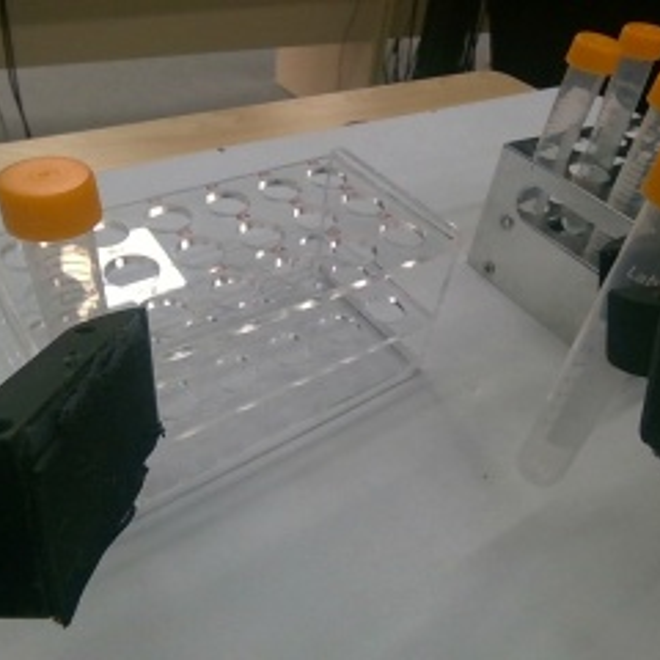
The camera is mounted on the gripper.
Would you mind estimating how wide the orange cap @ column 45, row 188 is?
2.0cm
